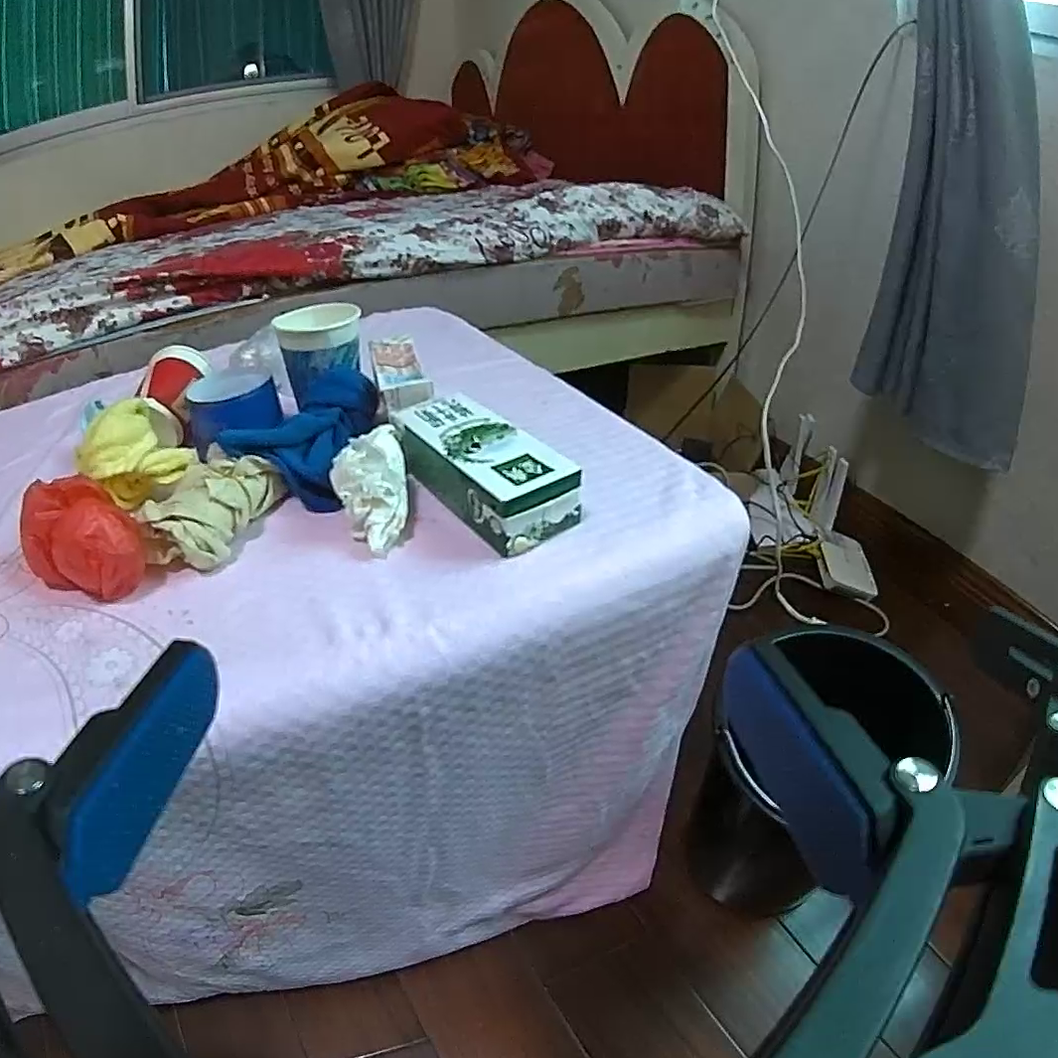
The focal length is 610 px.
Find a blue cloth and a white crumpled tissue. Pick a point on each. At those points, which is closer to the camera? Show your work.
Blue cloth: at (311, 442), depth ≈ 39.8 cm
White crumpled tissue: at (376, 482), depth ≈ 33.0 cm
Depths: 33.0 < 39.8
Answer: white crumpled tissue
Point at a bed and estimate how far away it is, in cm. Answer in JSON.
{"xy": [306, 263], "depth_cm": 76.2}
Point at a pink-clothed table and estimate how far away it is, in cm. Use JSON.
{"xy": [385, 641], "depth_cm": 27.5}
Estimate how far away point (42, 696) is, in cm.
23.7
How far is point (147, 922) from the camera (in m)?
0.269
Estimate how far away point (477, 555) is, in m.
0.324
